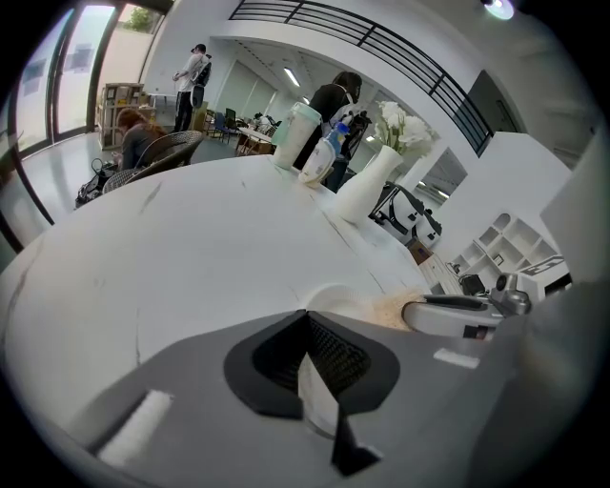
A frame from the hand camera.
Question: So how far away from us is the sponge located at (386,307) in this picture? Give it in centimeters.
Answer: 14.3 centimeters.

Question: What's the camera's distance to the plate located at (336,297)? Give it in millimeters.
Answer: 152 millimeters.

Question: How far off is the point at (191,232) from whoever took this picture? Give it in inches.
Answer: 4.7 inches.

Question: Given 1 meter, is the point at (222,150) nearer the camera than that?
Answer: No.

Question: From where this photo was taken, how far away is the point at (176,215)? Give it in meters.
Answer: 0.121 meters.

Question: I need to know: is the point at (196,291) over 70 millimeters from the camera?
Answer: Yes.

